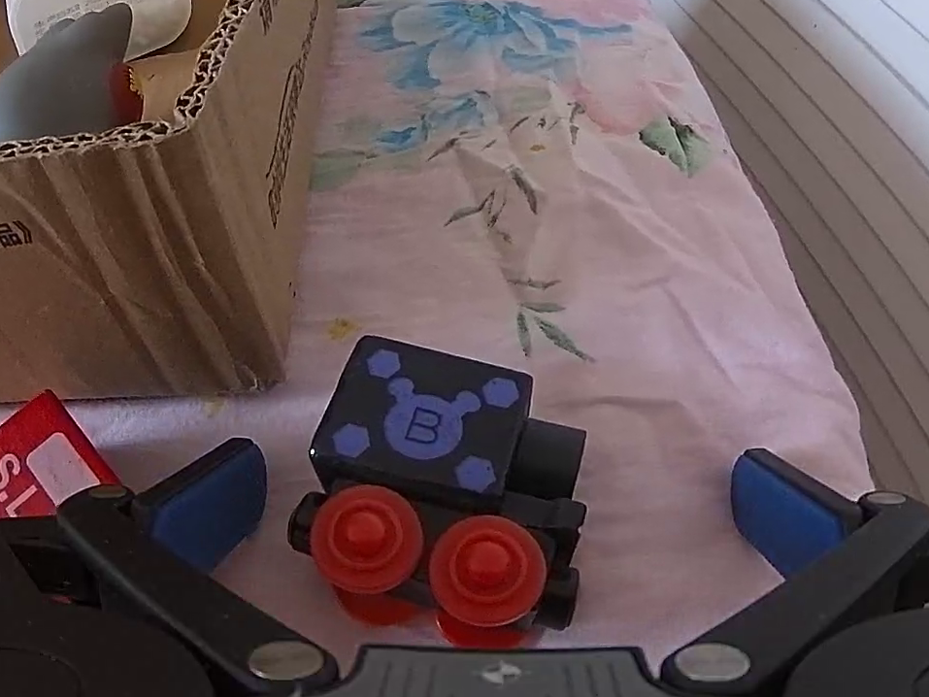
required jaw opening for the black-and-red toy: 5 cm
the black-and-red toy depth estimate: 12 cm
the cardboard box camera depth: 12 cm
